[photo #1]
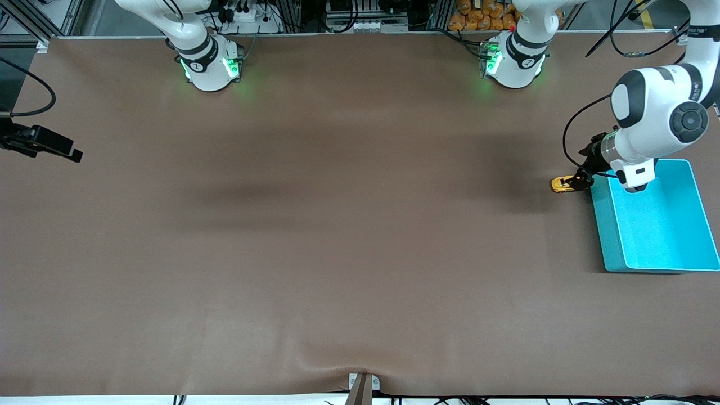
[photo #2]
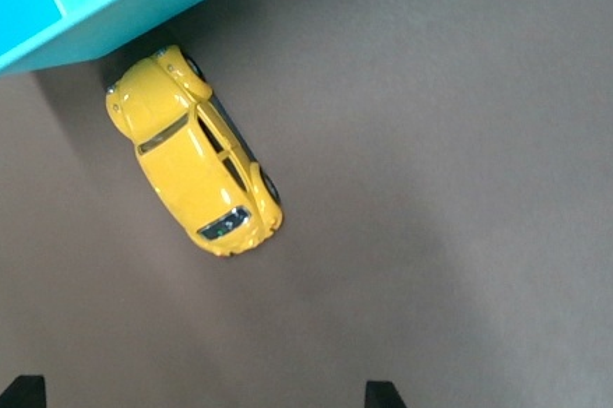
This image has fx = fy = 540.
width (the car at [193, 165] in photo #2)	48 mm
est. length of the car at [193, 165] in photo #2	105 mm
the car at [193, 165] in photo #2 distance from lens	246 mm
